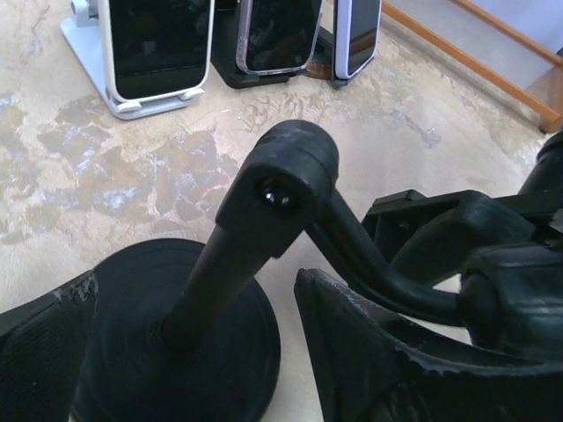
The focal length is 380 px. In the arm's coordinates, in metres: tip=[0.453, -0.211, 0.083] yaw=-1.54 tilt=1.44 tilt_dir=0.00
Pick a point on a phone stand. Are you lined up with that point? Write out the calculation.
Phone stand: pixel (237, 78)
Spot straight below the gripper: (205, 278)
Gap right in the image: about 0.030 m
Gap up in the image: about 0.203 m
Image right, in the arm's axes = (cos(yaw), sin(yaw)) = (cos(-1.54), sin(-1.54)) = (0.031, -1.000)
Image up, in the arm's axes = (-sin(yaw), cos(yaw)) = (1.000, 0.031)
Move = gap right * image right + gap up * image up = 0.030 * (0.031, -1.000) + 0.203 * (1.000, 0.031) = (0.204, -0.024) m
New position = tip + move = (0.453, -0.211) + (0.204, -0.024) = (0.657, -0.235) m
Distance to move = sqrt(0.204^2 + (-0.024)^2) = 0.205 m
Lined up (within 0.02 m)? 0.205 >= 0.02, so no
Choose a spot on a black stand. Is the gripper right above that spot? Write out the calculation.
Black stand: pixel (182, 364)
Spot straight below the gripper: (205, 278)
Gap right in the image: about 0.000 m
Gap up in the image: about -0.021 m
Image right, in the arm's axes = (cos(yaw), sin(yaw)) = (cos(-1.54), sin(-1.54)) = (0.031, -1.000)
Image up, in the arm's axes = (-sin(yaw), cos(yaw)) = (1.000, 0.031)
Move = gap right * image right + gap up * image up = 0.000 * (0.031, -1.000) + (-0.021) * (1.000, 0.031) = (-0.021, -0.001) m
New position = tip + move = (0.453, -0.211) + (-0.021, -0.001) = (0.432, -0.212) m
Distance to move = sqrt((-0.021)^2 + (-0.001)^2) = 0.021 m
Lined up (within 0.02 m)? 0.021 >= 0.02, so no
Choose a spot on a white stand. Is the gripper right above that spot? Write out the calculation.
White stand: pixel (81, 28)
Spot straight below the gripper: (205, 278)
Gap right in the image: about -0.095 m
Gap up in the image: about 0.223 m
Image right, in the arm's axes = (cos(yaw), sin(yaw)) = (cos(-1.54), sin(-1.54)) = (0.031, -1.000)
Image up, in the arm's axes = (-sin(yaw), cos(yaw)) = (1.000, 0.031)
Move = gap right * image right + gap up * image up = -0.095 * (0.031, -1.000) + 0.223 * (1.000, 0.031) = (0.220, 0.102) m
New position = tip + move = (0.453, -0.211) + (0.220, 0.102) = (0.673, -0.109) m
Distance to move = sqrt(0.220^2 + 0.102^2) = 0.242 m
Lined up (within 0.02 m)? 0.242 >= 0.02, so no
